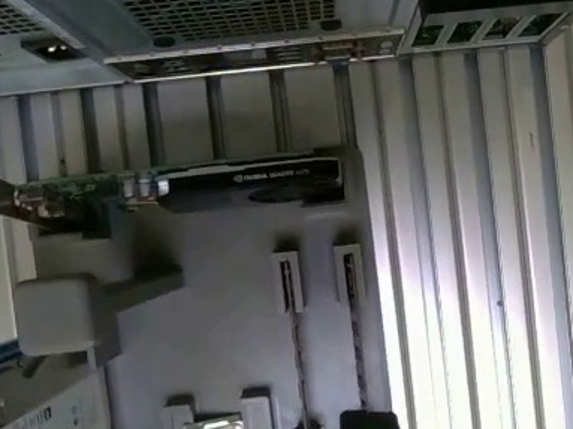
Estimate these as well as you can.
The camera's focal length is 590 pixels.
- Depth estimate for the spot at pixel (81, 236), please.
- Roughly 0.334 m from the viewpoint.
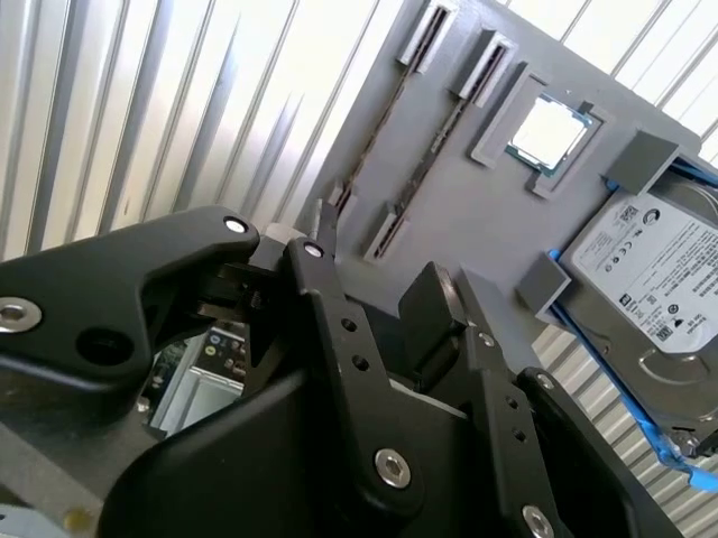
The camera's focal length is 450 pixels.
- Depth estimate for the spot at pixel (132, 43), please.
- Roughly 0.243 m from the viewpoint.
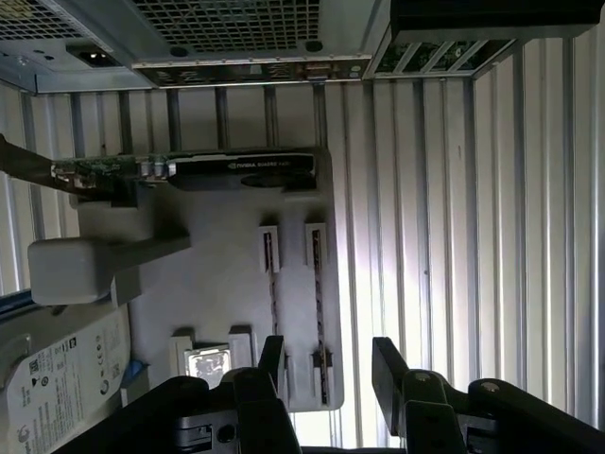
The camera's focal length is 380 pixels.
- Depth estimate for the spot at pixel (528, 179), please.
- Roughly 0.300 m from the viewpoint.
